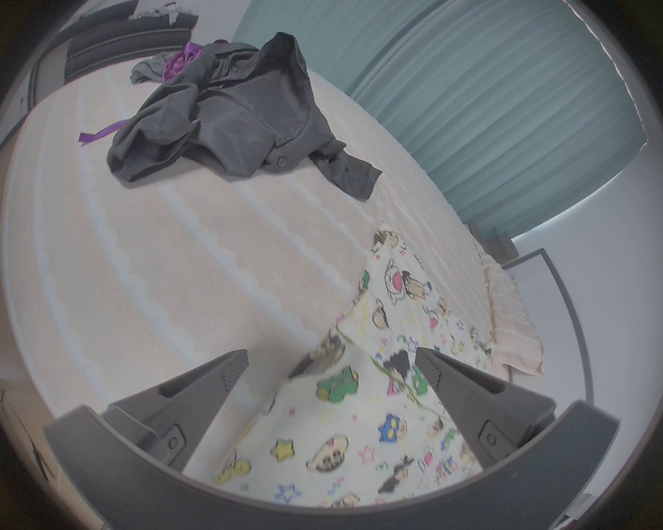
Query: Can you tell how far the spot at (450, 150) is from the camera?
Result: Measured from the camera, the spot at (450, 150) is 995 mm away.
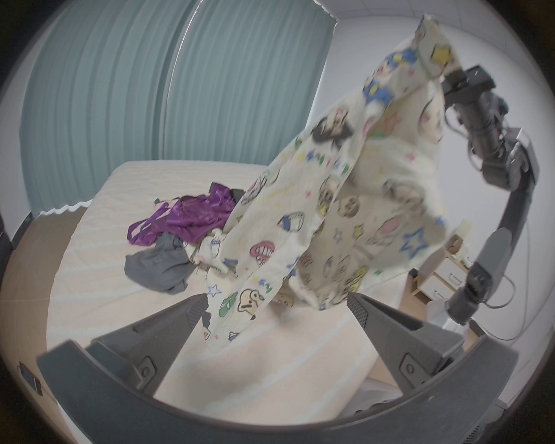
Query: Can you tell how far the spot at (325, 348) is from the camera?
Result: Measured from the camera, the spot at (325, 348) is 202 mm away.
